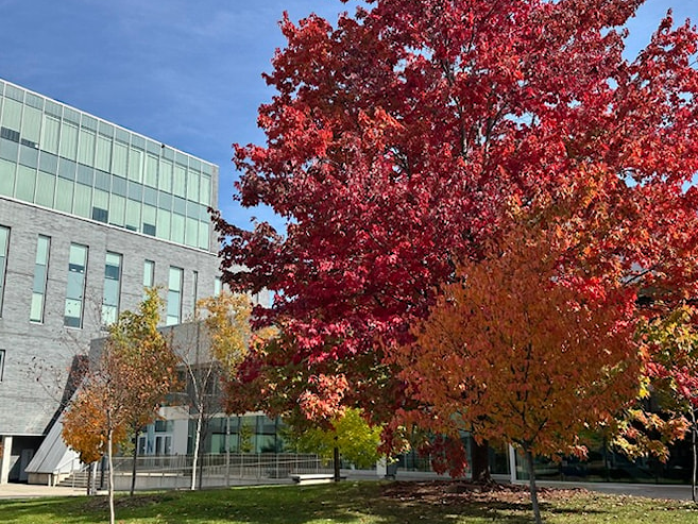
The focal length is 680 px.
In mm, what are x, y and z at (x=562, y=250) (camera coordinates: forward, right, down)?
(7919, 2451, -131)

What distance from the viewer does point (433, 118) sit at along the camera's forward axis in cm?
1378

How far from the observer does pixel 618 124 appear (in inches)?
485

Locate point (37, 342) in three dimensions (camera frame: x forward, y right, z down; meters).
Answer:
(39.16, -18.49, 4.79)

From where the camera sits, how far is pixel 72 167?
44359 millimetres

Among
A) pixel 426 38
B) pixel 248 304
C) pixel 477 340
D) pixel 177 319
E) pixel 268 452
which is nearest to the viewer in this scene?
pixel 477 340

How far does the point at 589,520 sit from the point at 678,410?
9.51 ft

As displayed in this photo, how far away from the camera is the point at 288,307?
1178 centimetres

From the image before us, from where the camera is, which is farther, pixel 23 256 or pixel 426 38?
pixel 23 256

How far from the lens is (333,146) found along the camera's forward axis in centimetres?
1295

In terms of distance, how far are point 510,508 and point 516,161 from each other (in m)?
6.60

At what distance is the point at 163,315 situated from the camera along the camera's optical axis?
151 feet

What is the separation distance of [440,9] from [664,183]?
203 inches

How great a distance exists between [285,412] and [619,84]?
30.8 ft

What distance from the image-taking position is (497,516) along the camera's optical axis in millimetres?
12334

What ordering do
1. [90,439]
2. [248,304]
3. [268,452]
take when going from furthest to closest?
[268,452]
[248,304]
[90,439]

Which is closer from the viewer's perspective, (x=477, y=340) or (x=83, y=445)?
(x=477, y=340)

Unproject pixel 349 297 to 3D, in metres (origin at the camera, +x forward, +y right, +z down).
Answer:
(11.87, -0.01, 0.62)

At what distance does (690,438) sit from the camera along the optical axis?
785 inches

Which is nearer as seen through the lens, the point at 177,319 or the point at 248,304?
the point at 248,304

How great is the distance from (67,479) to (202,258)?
19.7 m

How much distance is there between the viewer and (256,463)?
1244 inches

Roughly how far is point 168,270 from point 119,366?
3453 centimetres
